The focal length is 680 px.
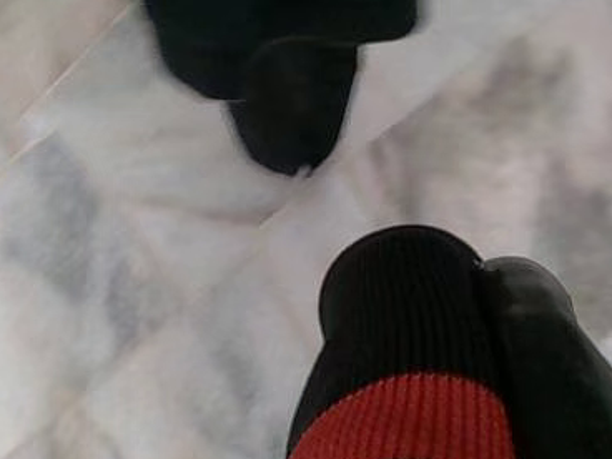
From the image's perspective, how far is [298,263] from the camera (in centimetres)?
70.2

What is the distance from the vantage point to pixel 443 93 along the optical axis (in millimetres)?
744

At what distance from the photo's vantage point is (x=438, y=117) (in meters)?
0.74

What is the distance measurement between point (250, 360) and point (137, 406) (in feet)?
0.40

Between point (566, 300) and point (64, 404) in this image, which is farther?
point (64, 404)

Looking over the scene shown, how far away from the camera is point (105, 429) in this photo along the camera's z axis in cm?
68.0

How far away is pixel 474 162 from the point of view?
2.349ft

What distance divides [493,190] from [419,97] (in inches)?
5.28

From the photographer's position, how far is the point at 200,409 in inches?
26.57

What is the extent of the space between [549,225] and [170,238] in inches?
15.81

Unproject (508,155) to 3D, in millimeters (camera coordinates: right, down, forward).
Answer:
(219, -80, 716)

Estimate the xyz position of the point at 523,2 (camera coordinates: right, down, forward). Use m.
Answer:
(0.257, -0.268, 0.782)

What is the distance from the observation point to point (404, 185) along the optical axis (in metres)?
0.71

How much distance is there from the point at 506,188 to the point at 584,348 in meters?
0.66

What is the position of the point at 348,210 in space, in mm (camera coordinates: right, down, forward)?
(46, -20, 713)

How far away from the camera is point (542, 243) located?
685mm

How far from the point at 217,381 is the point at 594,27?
1.920 feet

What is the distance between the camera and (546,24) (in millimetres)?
770

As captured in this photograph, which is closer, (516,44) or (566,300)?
(566,300)

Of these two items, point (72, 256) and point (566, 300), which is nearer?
point (566, 300)

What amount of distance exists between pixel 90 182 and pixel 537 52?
52.4 centimetres
